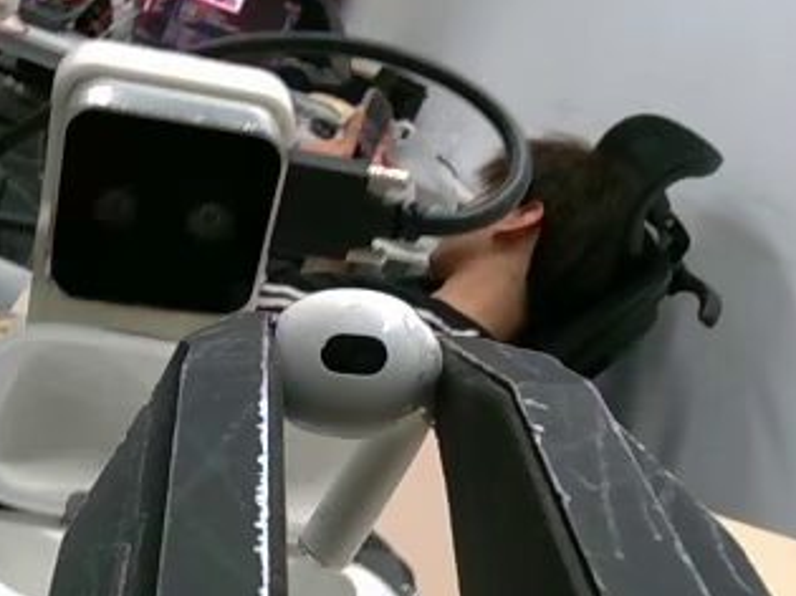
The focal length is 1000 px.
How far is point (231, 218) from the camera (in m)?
0.179
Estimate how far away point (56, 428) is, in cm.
16.3
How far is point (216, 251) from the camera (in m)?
0.181
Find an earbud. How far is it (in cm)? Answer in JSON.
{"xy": [360, 362], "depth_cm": 10.0}
